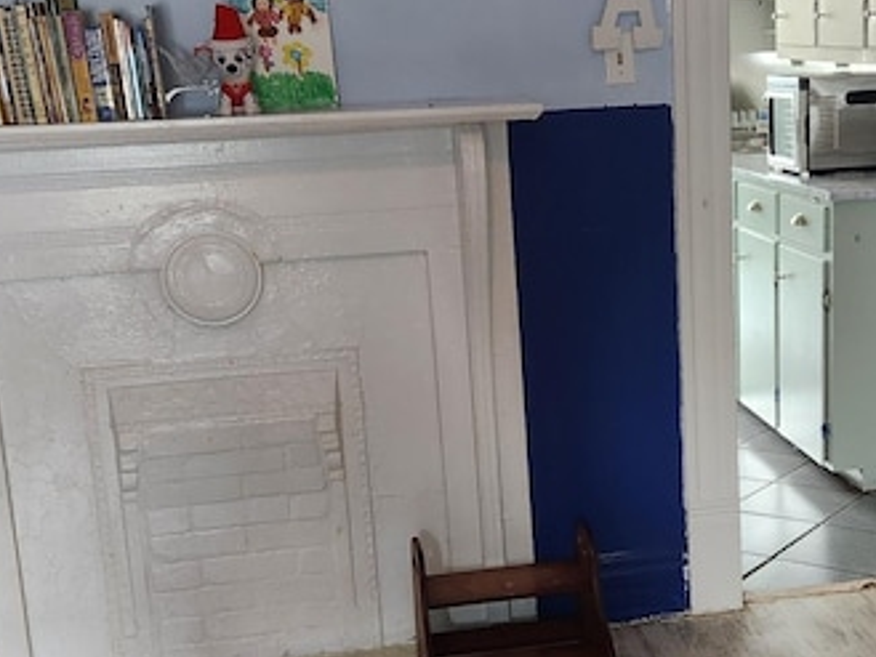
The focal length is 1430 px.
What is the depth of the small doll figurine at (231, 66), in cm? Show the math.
Endpoints: (224, 2), (230, 117)
Physical size ~ 24.3 cm
Size in pixels = sqrt((230 - 224)**2 + (117 - 2)**2) = 115 px
Distance from the camera = focal length * physical size / size in pixels = 1430 * 24.3 / 115 = 302.2 cm
